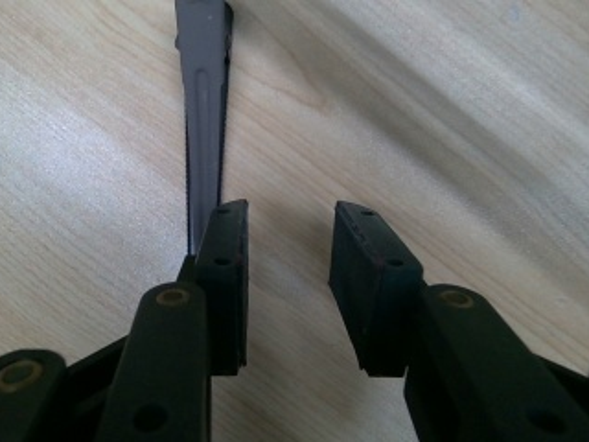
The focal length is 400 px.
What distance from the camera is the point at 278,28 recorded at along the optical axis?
0.354 feet

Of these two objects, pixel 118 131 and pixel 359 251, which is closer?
pixel 359 251

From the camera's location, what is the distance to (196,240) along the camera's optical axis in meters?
0.11

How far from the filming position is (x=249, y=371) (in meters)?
0.12

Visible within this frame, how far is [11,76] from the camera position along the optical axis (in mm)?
106

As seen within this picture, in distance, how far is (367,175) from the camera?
4.47 inches

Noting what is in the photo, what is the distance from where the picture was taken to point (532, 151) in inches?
4.50

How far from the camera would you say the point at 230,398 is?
120 mm

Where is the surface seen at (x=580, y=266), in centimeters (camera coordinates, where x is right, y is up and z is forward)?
(7.9, -1.3, 11.8)

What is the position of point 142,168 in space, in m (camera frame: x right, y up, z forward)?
(-0.043, 0.015, 0.111)

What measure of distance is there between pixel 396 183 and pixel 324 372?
5.9 cm

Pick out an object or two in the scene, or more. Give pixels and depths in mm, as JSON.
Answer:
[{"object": "knife", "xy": [205, 111], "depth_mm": 104}]

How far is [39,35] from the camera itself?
0.10 metres

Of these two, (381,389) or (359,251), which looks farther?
(381,389)

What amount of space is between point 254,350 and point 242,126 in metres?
0.07

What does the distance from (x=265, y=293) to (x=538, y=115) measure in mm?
89

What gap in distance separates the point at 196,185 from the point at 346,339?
2.45 inches
